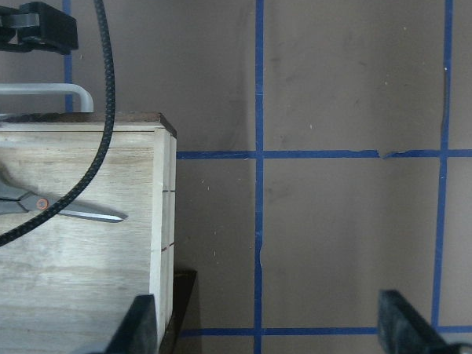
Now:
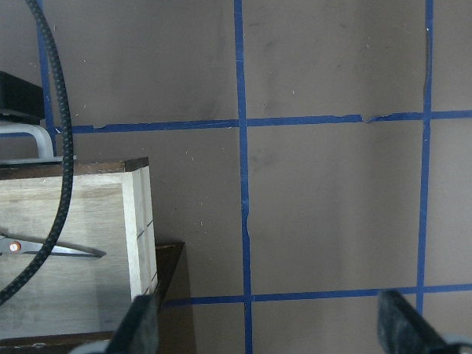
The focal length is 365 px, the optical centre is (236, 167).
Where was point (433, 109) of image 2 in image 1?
[450, 147]
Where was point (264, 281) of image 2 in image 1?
[275, 314]
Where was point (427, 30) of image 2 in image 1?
[445, 69]
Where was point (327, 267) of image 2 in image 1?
[340, 302]
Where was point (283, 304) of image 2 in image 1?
[294, 338]
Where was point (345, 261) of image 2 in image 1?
[359, 297]
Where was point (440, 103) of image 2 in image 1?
[458, 141]
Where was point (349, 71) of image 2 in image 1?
[367, 107]
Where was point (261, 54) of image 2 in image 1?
[280, 88]
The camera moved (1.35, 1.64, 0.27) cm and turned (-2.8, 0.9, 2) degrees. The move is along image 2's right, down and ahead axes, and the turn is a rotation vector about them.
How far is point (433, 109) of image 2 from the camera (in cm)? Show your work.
In image 1: (450, 147)
Lens distortion: small
With the camera's turn undone = (450, 147) rotated by (2.8, -0.9, -2) degrees = (442, 122)
Parallax in y = 122 - 109 = 13 px
Pixels from centre = 122 - 167 = -45 px
Depth = (focal length · move down - pixels from centre · move ahead) / parallax = (365 · 1.64 - (-45) · 0.27) / 13 = (598.6 - (-12.15)) / 13 = 610.75 / 13 = 47.0 cm
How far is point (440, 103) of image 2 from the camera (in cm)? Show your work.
In image 1: (458, 141)
Lens distortion: small
With the camera's turn undone = (458, 141) rotated by (2.8, -0.9, -2) degrees = (450, 116)
Parallax in y = 116 - 103 = 13 px
Pixels from centre = 116 - 167 = -51 px
Depth = (focal length · move down - pixels from centre · move ahead) / parallax = (365 · 1.64 - (-51) · 0.27) / 13 = (598.6 - (-13.77)) / 13 = 612.37 / 13 = 47.1 cm
